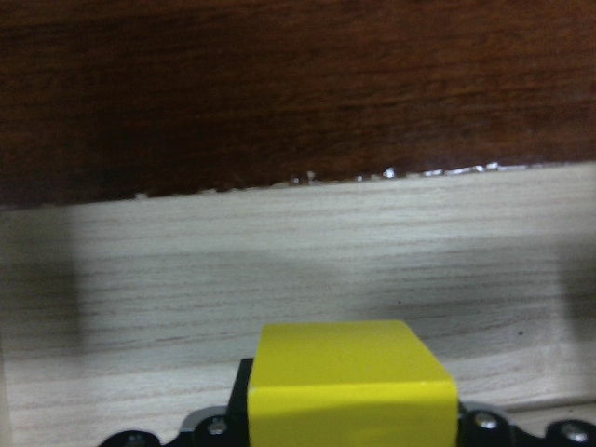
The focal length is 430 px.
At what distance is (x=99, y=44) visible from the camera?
4.37 inches

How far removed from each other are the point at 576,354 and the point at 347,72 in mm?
197

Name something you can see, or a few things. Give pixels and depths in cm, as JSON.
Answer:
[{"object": "block", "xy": [349, 382], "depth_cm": 10.6}]

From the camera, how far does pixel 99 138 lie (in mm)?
112

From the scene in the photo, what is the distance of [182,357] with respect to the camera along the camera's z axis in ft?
0.660

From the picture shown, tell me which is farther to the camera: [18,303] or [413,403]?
[18,303]

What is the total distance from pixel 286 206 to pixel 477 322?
111 mm

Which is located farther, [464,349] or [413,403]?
[464,349]

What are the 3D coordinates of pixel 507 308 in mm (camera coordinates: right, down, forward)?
(103, 42, 215)

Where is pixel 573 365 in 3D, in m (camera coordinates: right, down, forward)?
(0.140, 0.072, 0.220)

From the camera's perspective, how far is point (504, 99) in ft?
0.395

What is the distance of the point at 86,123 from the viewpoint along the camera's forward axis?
0.366ft

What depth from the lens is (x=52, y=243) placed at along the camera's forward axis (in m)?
0.192

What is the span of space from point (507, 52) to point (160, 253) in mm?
156

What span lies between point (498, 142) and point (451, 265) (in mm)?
101

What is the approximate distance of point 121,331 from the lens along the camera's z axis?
0.648 feet

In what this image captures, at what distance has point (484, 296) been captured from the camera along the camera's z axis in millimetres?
213
